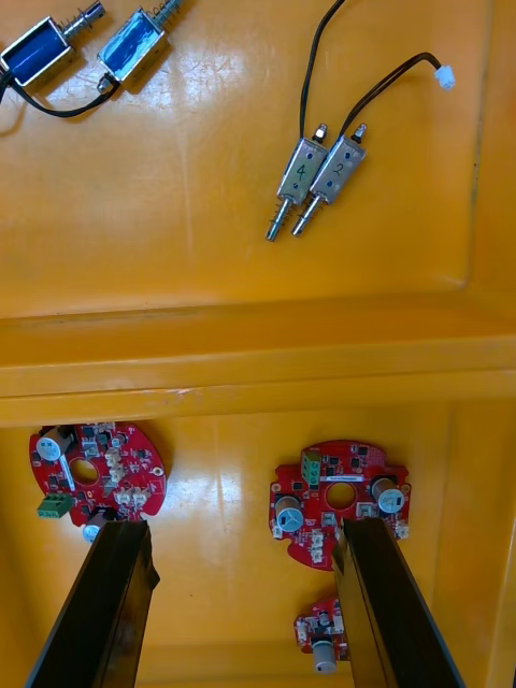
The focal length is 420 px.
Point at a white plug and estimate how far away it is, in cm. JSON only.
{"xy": [445, 75], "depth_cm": 16.5}
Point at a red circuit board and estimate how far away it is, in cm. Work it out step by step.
Location: (319, 531)
Edges: (271, 529), (406, 470)
Span in the image = sqrt((406 - 271)**2 + (529 - 470)**2) = 147 px
Actual span ~ 9.4 cm
Depth = focal length * actual span / span in the image = 420 * 9.4 / 147 = 26.9 cm
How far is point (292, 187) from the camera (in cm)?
20.8
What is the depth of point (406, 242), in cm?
22.8
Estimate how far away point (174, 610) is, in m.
0.311
